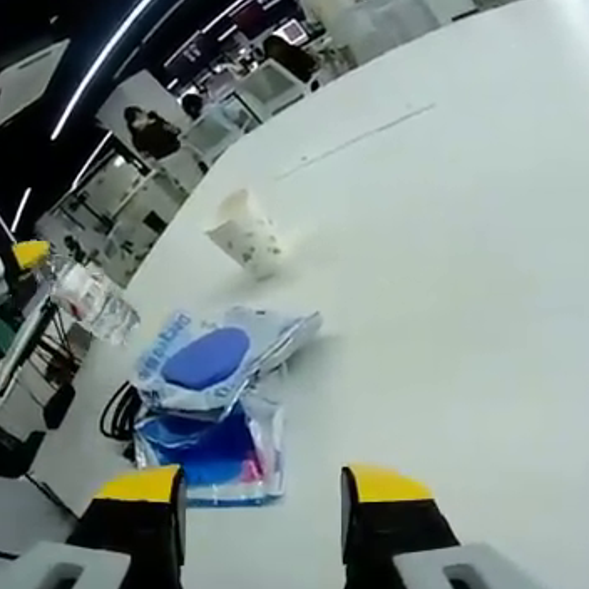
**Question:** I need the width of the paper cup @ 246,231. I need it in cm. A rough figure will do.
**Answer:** approximately 5 centimetres

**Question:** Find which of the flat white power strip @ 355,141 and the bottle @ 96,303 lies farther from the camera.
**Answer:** the flat white power strip

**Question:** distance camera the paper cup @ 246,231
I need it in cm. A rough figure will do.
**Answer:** approximately 34 centimetres

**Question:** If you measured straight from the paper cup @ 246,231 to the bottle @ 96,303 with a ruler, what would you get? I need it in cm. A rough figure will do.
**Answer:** approximately 19 centimetres

